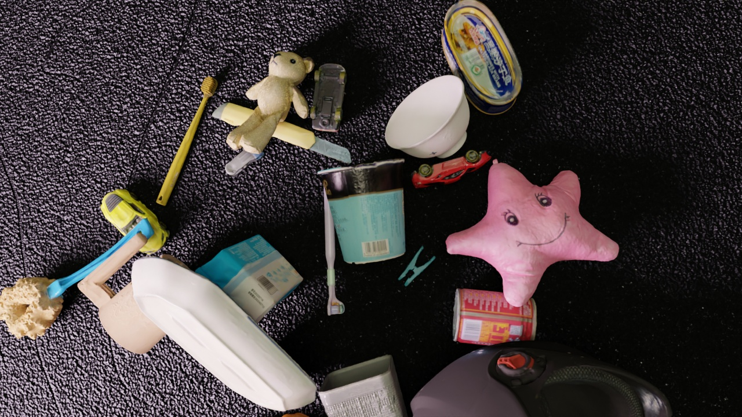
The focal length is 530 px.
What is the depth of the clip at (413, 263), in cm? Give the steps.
Opposite edges: (424, 248), (397, 279)
Actual size across the view ≈ 5.3 cm
Size in the image = √((424 - 397)² + (279 - 248)²) = 41 px
Distance from the camera = focal length × actual size / size in the image = 530 × 5.3 / 41 = 68.5 cm
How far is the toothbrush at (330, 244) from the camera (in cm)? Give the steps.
Opposite edges: (325, 189), (330, 315)
Actual size across the view ≈ 16.8 cm
Size in the image = √((330 - 325)² + (315 - 189)²) = 126 px
Distance from the camera = focal length × actual size / size in the image = 530 × 16.8 / 126 = 70.7 cm
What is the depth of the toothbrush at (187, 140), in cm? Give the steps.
Opposite edges: (213, 77), (161, 205)
Actual size across the view ≈ 19.1 cm
Size in the image = √((213 - 161)² + (205 - 77)²) = 138 px
Distance from the camera = focal length × actual size / size in the image = 530 × 19.1 / 138 = 73.4 cm
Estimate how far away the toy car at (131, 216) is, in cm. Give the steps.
Opposite edges: (106, 194), (162, 247)
Actual size across the view ≈ 10.5 cm
Size in the image = √((162 - 106)² + (247 - 194)²) = 77 px
Distance from the camera = focal length × actual size / size in the image = 530 × 10.5 / 77 = 72.3 cm
